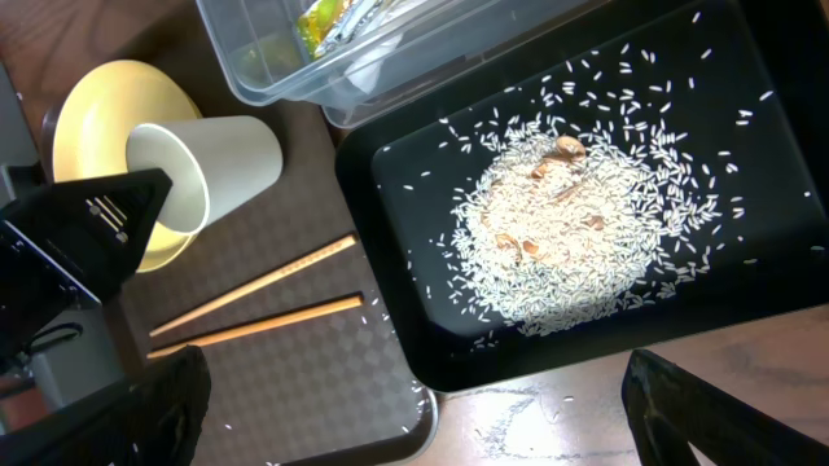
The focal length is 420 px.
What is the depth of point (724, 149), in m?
0.25
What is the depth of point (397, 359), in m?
0.33
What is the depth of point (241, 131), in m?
0.30
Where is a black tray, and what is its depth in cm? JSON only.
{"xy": [767, 39], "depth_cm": 23.4}
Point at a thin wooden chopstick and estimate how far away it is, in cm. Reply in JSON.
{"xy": [343, 244], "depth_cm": 32.9}
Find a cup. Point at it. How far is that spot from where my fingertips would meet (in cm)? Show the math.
Where the fingertips would meet: at (409, 384), depth ≈ 9.5 cm
Cup: at (216, 154), depth ≈ 26.8 cm
Forward = object depth − fingertip depth = 26.8 − 9.5 = 17.3 cm
Right of the fingertips ≈ -12.4 cm
Down from the fingertips ≈ -8.4 cm
Distance = √(forward² + right² + down²) = √(17.3² + (-12.4)² + (-8.4)²) = 22.9 cm
